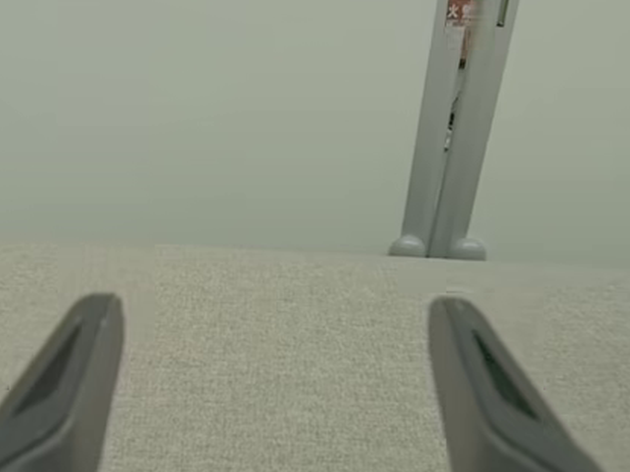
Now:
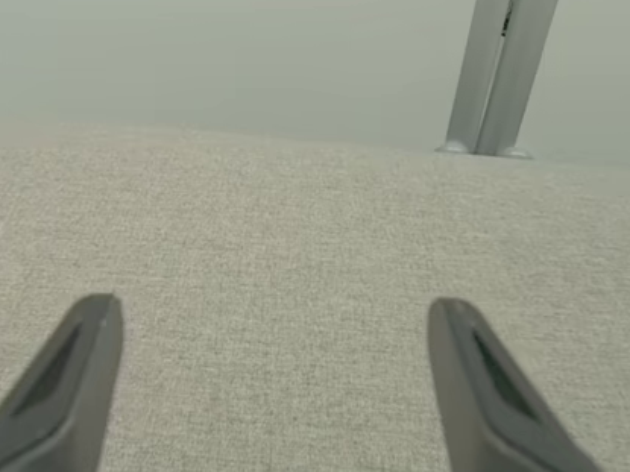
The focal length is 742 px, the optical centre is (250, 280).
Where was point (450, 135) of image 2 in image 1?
[403, 233]
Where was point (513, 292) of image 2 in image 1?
hidden
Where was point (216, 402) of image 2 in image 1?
out of view
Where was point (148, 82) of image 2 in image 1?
[115, 191]
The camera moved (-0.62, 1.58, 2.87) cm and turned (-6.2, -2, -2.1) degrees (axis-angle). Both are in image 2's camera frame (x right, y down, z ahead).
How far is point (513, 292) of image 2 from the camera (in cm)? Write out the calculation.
Same point in image 1: hidden, so can't triangulate
Depth by eye ~ 30.9 cm
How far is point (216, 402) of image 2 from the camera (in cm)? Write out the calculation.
Same point in image 1: out of view, so can't triangulate
Depth by eye ~ 24.9 cm
